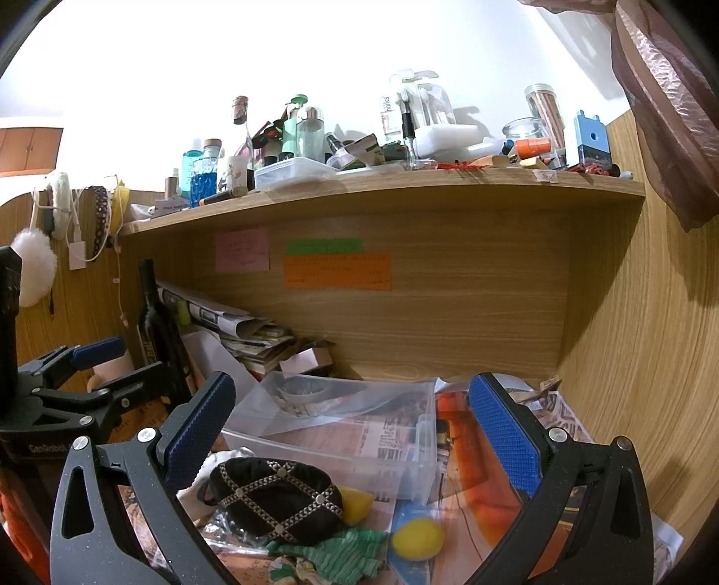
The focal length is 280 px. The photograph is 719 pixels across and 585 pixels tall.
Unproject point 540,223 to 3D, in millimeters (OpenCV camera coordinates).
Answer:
(304, -121, 364)

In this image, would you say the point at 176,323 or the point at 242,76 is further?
the point at 242,76

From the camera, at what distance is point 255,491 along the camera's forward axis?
189 mm

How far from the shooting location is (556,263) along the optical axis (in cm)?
36.8

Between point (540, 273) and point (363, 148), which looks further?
point (540, 273)

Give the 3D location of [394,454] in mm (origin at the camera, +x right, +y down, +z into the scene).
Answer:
(57, 214, 334)

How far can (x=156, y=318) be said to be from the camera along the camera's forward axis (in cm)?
36.6

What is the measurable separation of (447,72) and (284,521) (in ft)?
2.130

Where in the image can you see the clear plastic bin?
(351, 432)

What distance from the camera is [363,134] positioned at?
419 millimetres

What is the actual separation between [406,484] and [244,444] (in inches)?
7.55

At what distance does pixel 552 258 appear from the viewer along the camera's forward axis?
1.211 ft

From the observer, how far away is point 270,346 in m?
0.446

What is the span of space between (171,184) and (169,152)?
0.338 meters

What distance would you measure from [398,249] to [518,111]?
1.093ft

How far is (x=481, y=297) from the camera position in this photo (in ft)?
1.396

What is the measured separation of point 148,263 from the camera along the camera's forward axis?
1.166 ft

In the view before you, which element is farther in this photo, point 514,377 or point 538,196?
point 514,377
